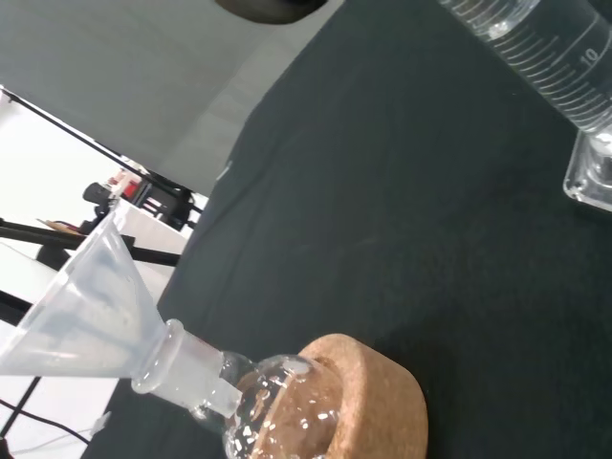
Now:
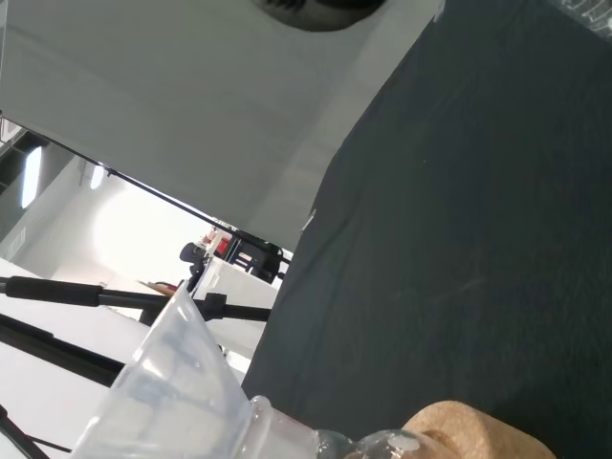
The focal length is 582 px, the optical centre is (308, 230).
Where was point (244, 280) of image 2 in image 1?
[152, 225]
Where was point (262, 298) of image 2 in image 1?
[170, 244]
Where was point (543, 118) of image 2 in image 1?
[444, 96]
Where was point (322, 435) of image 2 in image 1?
[227, 355]
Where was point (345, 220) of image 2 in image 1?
[260, 173]
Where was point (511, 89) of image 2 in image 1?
[421, 65]
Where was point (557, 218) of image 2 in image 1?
[443, 187]
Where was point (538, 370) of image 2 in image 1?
[412, 313]
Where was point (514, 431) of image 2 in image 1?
[386, 359]
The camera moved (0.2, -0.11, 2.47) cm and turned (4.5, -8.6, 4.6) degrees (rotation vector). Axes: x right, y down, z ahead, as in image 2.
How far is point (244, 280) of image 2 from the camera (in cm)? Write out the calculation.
Same point in image 1: (152, 225)
Lens distortion: small
Corrected for the turn = (152, 225) rotated by (-4.5, 8.6, -4.6) degrees = (244, 279)
Parallax in y = 279 - 280 = -1 px, too small to triangulate
Depth by eye: about 278.8 cm
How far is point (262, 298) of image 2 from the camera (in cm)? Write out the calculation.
Same point in image 1: (170, 244)
Lens distortion: small
Corrected for the turn = (170, 244) rotated by (-4.5, 8.6, -4.6) degrees = (263, 296)
Parallax in y = 296 - 298 = -2 px, too small to triangulate
Depth by eye: about 278.9 cm
